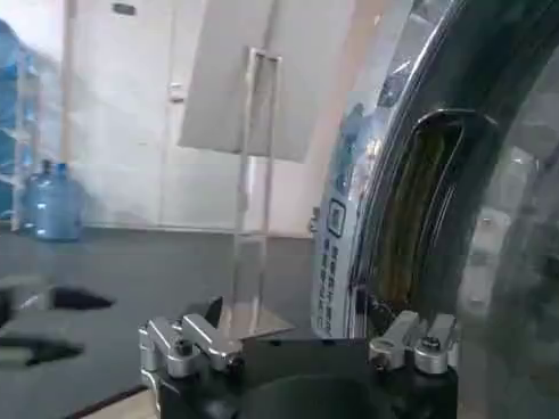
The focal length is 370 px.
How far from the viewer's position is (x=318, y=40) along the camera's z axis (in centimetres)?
145.3

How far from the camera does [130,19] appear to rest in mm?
2760

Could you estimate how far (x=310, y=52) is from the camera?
4.772ft

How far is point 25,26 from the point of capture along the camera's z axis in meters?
2.46

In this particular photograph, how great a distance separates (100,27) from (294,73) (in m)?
2.01

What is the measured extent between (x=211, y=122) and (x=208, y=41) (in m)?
0.27

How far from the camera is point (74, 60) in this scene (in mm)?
2658

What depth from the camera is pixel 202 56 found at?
48.50 inches

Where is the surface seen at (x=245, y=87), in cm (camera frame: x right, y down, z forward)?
(-12.4, -44.3, 135.1)

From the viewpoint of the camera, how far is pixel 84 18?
2.64 meters

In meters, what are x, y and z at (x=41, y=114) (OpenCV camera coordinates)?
(-1.662, -0.662, 2.565)

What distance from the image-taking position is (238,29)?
49.70 inches

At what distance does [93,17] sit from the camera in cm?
266.4

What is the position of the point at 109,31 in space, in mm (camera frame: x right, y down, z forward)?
(-1250, -1310, 2720)
